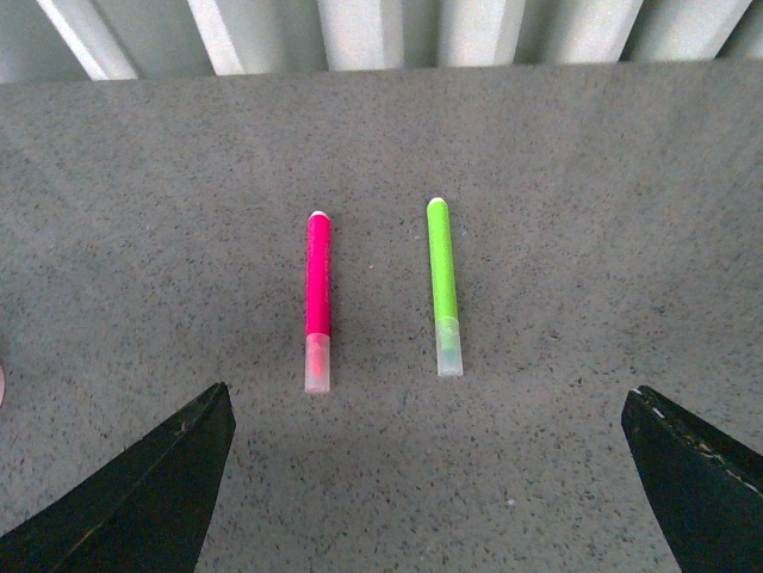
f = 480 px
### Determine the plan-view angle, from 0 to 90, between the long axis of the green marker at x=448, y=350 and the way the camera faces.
Approx. 5°

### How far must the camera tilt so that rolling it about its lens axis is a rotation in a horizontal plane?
Approx. 30°

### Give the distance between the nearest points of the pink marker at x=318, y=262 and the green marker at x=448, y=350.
Approx. 7 centimetres

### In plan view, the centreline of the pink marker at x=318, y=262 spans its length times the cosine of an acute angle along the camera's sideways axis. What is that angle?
Approx. 87°

